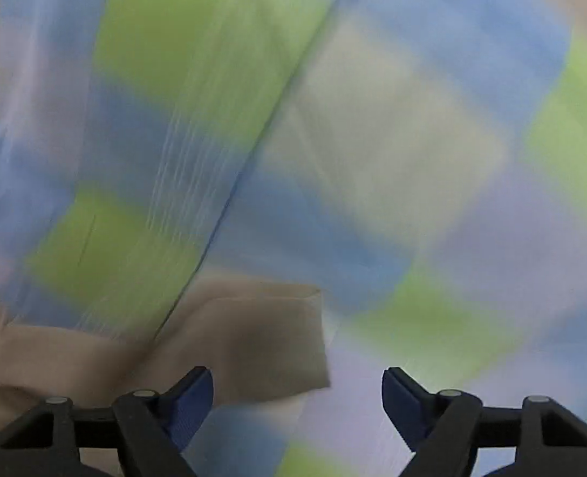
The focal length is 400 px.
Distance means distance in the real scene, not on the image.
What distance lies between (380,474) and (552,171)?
30.4 centimetres

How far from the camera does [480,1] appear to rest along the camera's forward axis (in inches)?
9.08

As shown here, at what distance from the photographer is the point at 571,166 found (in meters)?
0.262

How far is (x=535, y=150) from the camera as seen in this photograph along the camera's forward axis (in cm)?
26.7

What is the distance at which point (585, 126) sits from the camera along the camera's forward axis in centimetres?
24.6

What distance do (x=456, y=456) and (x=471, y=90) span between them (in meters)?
0.269

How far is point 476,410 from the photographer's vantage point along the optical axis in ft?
0.259

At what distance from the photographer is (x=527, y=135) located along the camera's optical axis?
0.264m

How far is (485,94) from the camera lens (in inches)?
10.20

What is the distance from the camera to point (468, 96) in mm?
264

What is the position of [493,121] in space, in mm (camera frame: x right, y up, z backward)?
(148, 92, -267)

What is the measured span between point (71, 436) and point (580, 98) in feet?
1.158

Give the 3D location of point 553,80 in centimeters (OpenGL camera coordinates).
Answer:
(19.2, 12.5, -23.9)

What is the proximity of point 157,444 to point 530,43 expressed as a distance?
0.320 meters

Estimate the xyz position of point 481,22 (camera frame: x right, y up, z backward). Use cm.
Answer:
(13.1, 15.9, -23.6)

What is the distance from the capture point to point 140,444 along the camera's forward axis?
0.067 metres
